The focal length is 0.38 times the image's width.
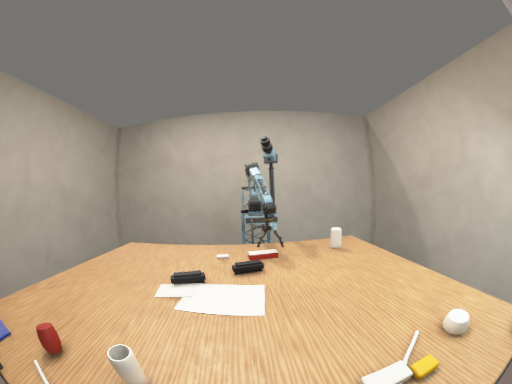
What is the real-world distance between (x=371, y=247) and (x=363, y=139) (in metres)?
2.412

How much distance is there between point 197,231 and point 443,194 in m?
3.501

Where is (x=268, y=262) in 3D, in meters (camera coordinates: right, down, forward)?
(0.089, 0.500, 1.306)

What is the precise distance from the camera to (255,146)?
2.998 m

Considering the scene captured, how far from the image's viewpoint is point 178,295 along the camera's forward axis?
0.808m

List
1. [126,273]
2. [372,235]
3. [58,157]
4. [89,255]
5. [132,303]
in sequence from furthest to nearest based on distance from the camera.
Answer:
1. [372,235]
2. [89,255]
3. [58,157]
4. [126,273]
5. [132,303]

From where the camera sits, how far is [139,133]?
2.940 meters

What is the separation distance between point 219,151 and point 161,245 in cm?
175.8

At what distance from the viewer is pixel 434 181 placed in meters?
1.615

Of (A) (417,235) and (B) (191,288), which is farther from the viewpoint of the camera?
(A) (417,235)

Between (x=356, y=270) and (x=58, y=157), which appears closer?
(x=356, y=270)

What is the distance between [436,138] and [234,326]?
2.645m

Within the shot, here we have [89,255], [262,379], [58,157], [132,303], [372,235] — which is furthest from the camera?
[372,235]

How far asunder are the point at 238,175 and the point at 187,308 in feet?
7.910

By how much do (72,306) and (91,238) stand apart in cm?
236.3

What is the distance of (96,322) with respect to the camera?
0.463m

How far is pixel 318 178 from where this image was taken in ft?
9.933

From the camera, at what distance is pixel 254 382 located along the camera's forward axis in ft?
1.100

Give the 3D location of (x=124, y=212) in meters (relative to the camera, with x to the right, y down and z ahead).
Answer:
(-2.393, 0.373, 2.937)

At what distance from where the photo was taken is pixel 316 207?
9.934 ft

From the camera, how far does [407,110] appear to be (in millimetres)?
1924

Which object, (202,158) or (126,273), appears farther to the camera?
(202,158)

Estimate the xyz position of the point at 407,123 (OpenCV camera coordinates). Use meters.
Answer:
(2.104, -0.951, 1.982)
